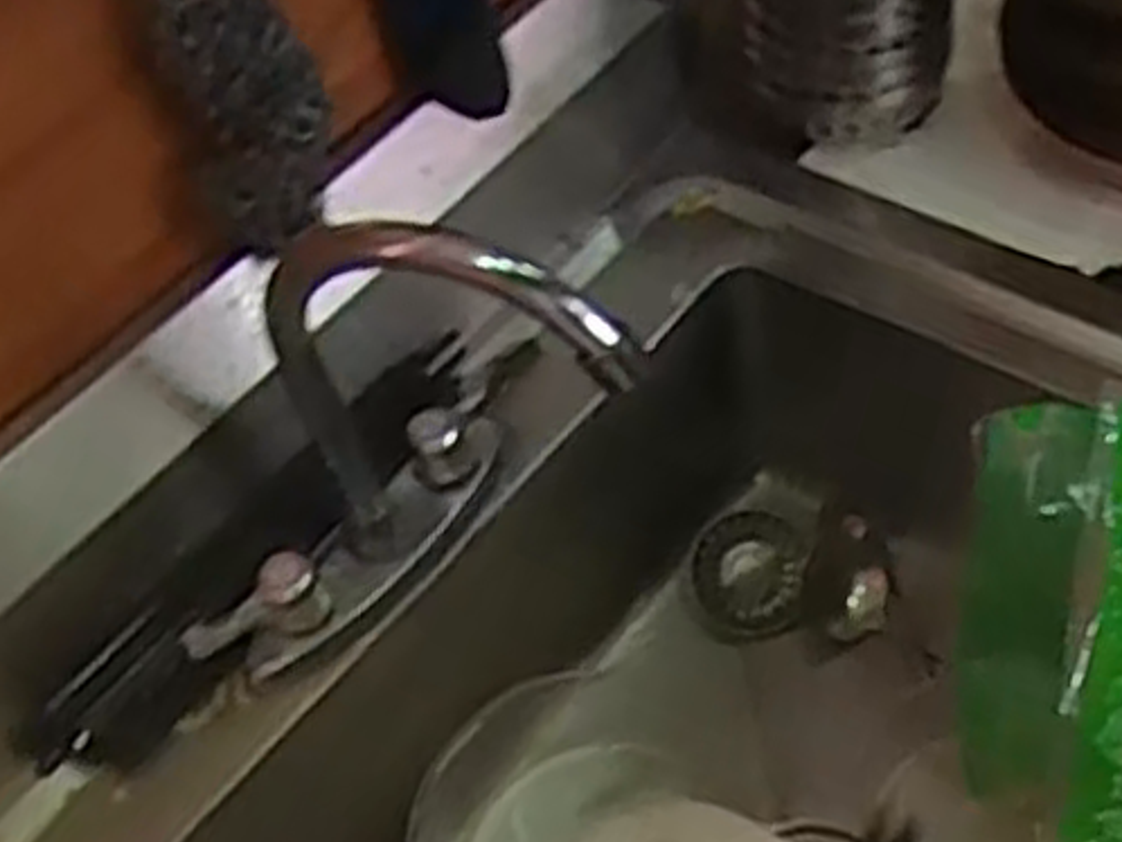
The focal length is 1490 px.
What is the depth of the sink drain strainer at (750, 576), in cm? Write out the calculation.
Endpoints: (750, 509), (750, 643)
True span ~ 8.2 cm
Span in pixels = 643 - 509 = 134 px
Depth = focal length * true span / span in pixels = 1490 * 8.2 / 134 = 91.2 cm
